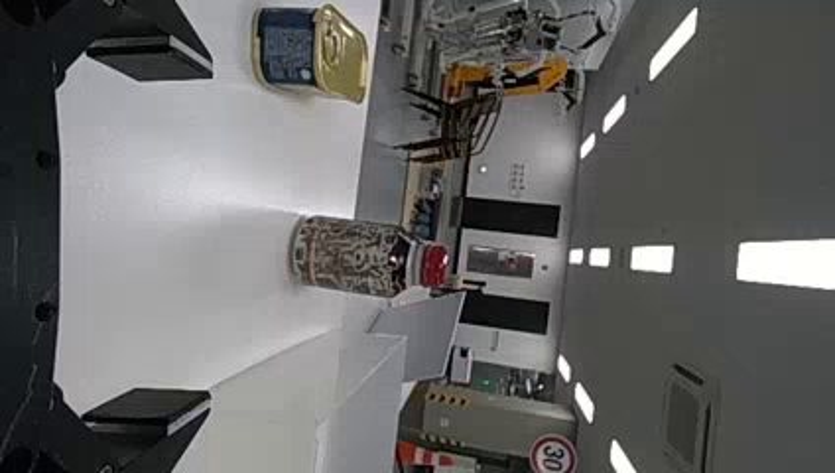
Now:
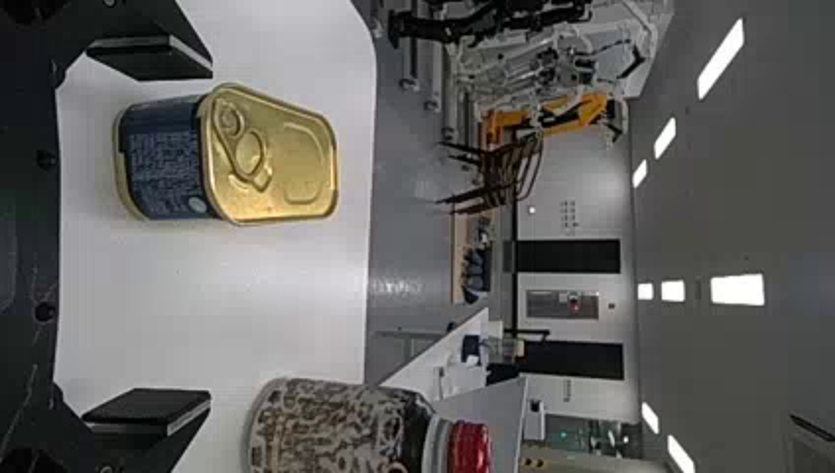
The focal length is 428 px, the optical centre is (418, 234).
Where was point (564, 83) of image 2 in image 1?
[529, 46]
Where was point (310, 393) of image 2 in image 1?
[334, 220]
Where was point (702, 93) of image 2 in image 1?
[652, 75]
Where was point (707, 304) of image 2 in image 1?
[627, 270]
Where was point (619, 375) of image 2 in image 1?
[542, 330]
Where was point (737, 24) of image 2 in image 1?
[692, 12]
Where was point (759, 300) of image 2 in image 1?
[667, 268]
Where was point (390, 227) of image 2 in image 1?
hidden
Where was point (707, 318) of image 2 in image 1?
[625, 283]
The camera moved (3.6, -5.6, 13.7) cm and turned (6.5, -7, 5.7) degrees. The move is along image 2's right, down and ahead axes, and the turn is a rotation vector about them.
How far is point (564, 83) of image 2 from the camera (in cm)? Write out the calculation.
Same point in image 1: (529, 46)
Lens distortion: small
Without the rotation = (529, 46) rotated by (-6.5, 7, -5.7) degrees = (564, 83)
Shift in x = 564 − 564 = 0 px, too small to triangulate
Depth by eye ≈ 349.1 cm
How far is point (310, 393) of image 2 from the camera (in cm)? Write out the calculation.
Same point in image 1: (334, 220)
Lens distortion: small
Without the rotation = (334, 220) rotated by (-6.5, 7, -5.7) degrees = (388, 274)
Shift in y = 274 − 393 = -119 px
Pixels from centre = 274 − 234 = 40 px
Depth = (focal length × move down − pixels from centre × move ahead) / shift = (428 × (-5.6) − 40 × 13.7) / (-119) = (-2396.8 − 548) / (-119) = -2944.8 / (-119) = 24.7 cm
